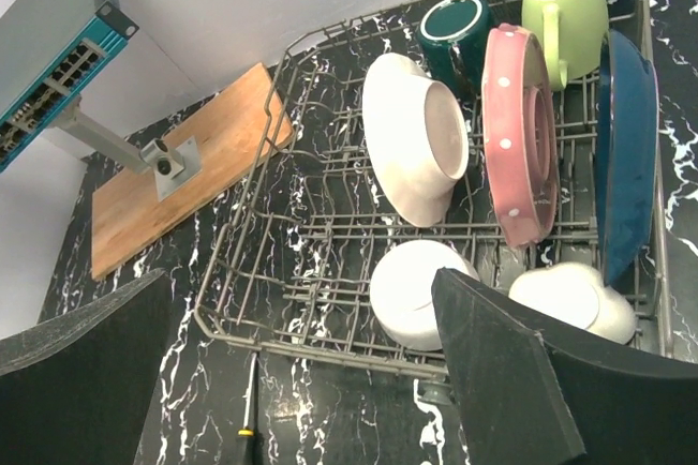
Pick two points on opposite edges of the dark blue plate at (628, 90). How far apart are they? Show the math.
Real size ≈ 17.3 cm
Opposite edges: (621, 274), (630, 42)
Apparent size = √((630 − 621)² + (274 − 42)²) = 232 px
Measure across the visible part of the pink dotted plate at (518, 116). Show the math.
Real size ≈ 17.3 cm
Opposite edges: (510, 25), (528, 244)
Apparent size = √((528 − 510)² + (244 − 25)²) = 220 px
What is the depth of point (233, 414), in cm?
54.9
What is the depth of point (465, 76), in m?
0.529
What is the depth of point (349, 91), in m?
0.702
